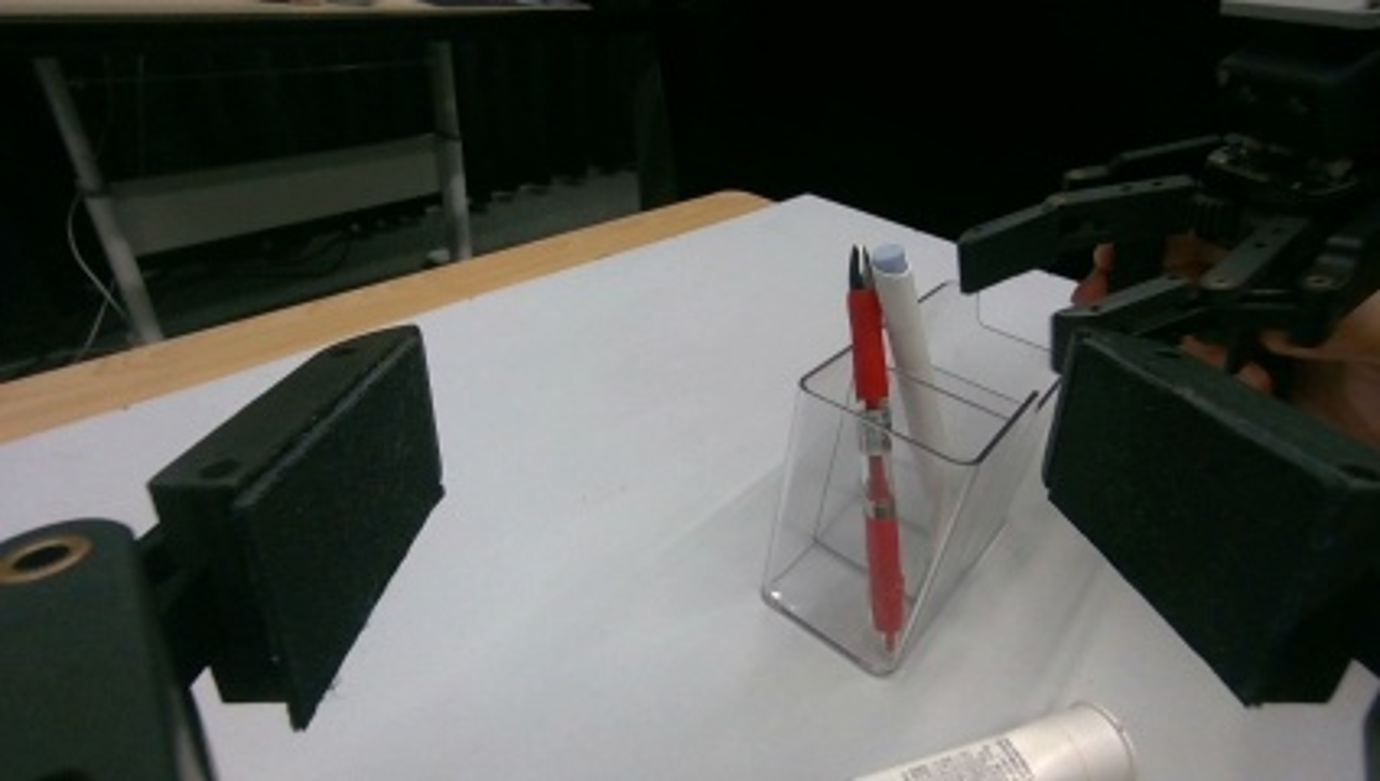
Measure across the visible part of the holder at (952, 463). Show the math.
Physical size ≈ 15.2 cm
Opposite edges: (787, 613), (990, 330)
Apparent size = √((990 - 787)² + (613 - 330)²) = 348 px
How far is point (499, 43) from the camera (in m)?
2.242
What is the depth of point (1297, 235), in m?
0.217
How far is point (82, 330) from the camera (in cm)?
155.6
